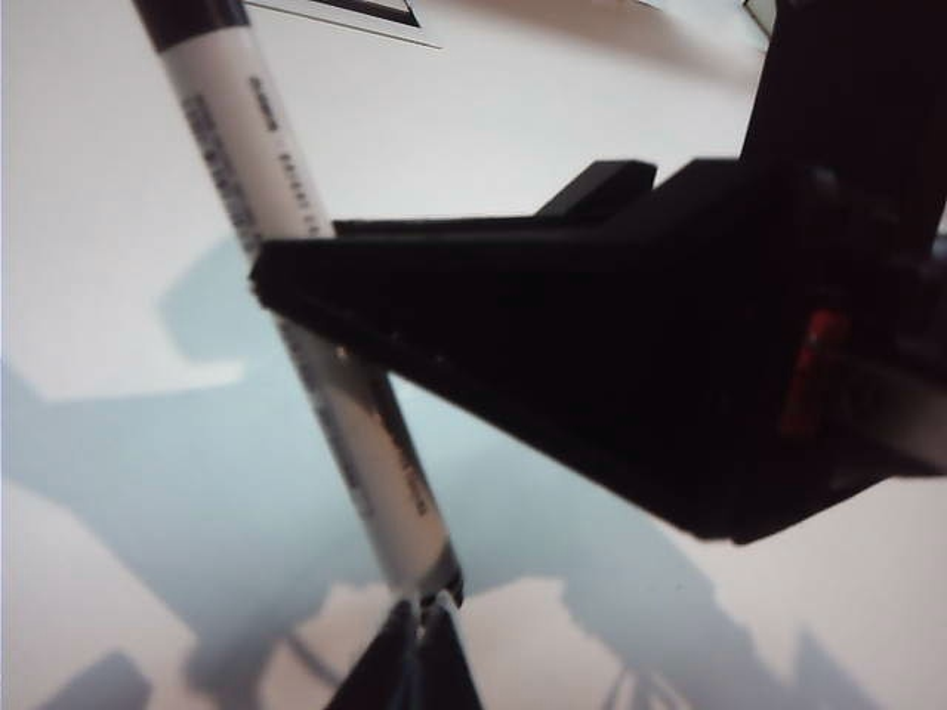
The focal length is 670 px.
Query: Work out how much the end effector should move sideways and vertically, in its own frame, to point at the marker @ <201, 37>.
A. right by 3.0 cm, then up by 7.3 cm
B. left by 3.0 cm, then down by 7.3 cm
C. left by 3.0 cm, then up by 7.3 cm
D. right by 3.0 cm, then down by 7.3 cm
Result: C.
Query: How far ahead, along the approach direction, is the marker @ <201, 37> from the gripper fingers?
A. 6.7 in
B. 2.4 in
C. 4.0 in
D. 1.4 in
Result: D.
